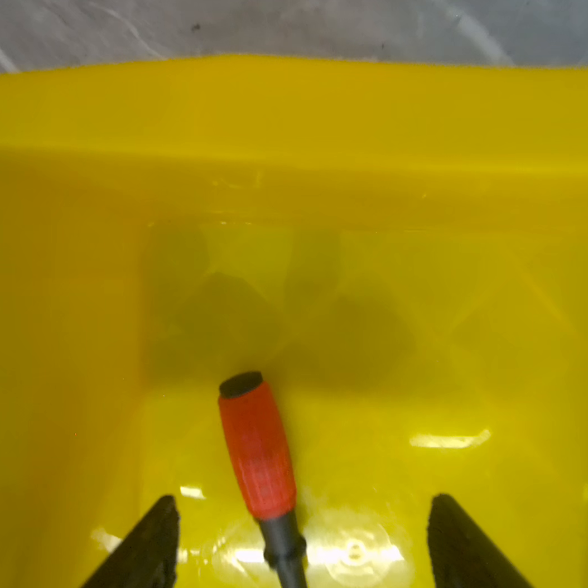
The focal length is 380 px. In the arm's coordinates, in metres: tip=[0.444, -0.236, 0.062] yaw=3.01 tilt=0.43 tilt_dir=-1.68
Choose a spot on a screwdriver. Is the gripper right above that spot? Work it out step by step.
Screwdriver: pixel (258, 447)
Spot straight below the gripper: (308, 447)
Error right in the picture ≈ -0.015 m
Error up in the picture ≈ 0.008 m
Picture right, in the arm's axes = (cos(yaw), sin(yaw)) = (cos(3.01), sin(3.01)) = (-0.991, 0.131)
Picture up, in the arm's axes = (-sin(yaw), cos(yaw)) = (-0.131, -0.991)
Move = error right · picture right + error up · picture up = -0.015 · (-0.991, 0.131) + 0.008 · (-0.131, -0.991) = (0.014, -0.010) m
Goal = tip + move = (0.444, -0.236) + (0.014, -0.010) = (0.458, -0.246) m
Distance to move = √(0.014² + (-0.010)²) = 0.017 m
Lined up (within 0.02 m)? 0.017 < 0.02, so yes
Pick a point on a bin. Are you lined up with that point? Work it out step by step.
Bin: pixel (189, 91)
Spot straight below the gripper: (308, 447)
Error right in the picture ≈ -0.018 m
Error up in the picture ≈ 0.085 m
Picture right, in the arm's axes = (cos(yaw), sin(yaw)) = (cos(3.01), sin(3.01)) = (-0.991, 0.131)
Picture up, in the arm's axes = (-sin(yaw), cos(yaw)) = (-0.131, -0.991)
Move = error right · picture right + error up · picture up = -0.018 · (-0.991, 0.131) + 0.085 · (-0.131, -0.991) = (0.007, -0.087) m
Goal = tip + move = (0.444, -0.236) + (0.007, -0.087) = (0.451, -0.323) m
Distance to move = √(0.007² + (-0.087)²) = 0.087 m
Lined up (within 0.02 m)? 0.087 ≥ 0.02, so no
